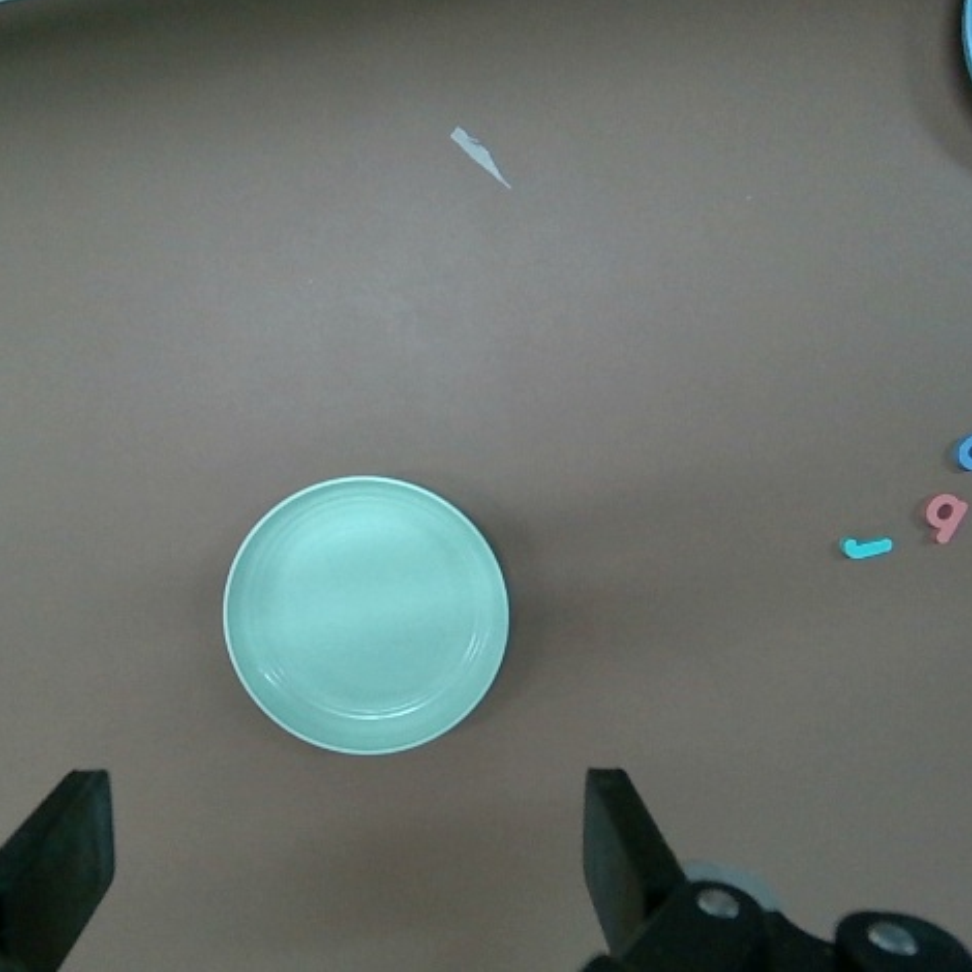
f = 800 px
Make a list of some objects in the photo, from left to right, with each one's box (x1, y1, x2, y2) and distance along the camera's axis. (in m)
mint green plate: [223, 478, 509, 755]; 0.575 m
turquoise number one: [840, 538, 893, 560]; 0.557 m

